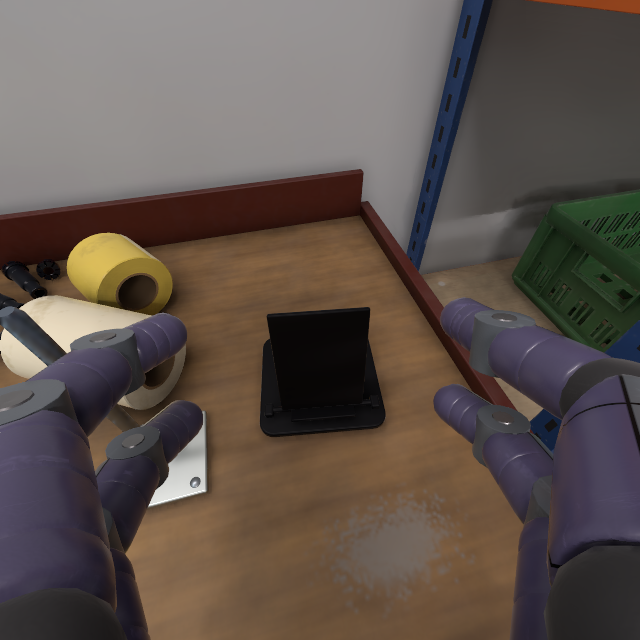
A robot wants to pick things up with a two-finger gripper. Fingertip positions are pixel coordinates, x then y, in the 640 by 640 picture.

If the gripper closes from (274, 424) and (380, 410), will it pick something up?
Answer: No

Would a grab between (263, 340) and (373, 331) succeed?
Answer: Yes

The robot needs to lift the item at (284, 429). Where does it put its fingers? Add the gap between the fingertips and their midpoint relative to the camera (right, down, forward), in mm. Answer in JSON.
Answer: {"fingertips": [[261, 345], [374, 329]], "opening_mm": 87, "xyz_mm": [-1, 13, 246]}

